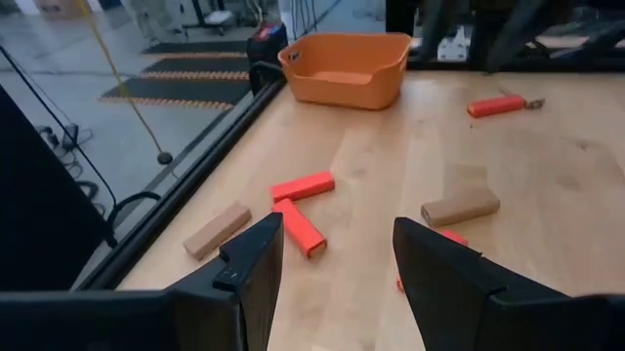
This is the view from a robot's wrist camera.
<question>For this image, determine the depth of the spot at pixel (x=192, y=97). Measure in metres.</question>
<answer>2.670m.</answer>
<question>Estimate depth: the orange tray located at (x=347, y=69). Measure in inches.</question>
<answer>24.1in.</answer>
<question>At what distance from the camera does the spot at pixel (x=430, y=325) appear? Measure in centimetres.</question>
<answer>8.1cm.</answer>
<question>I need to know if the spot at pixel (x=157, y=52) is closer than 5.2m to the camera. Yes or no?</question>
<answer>Yes.</answer>
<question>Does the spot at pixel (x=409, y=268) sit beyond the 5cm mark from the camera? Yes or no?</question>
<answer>Yes.</answer>
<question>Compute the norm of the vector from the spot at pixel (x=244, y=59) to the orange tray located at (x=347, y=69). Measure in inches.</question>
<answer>113.3in.</answer>
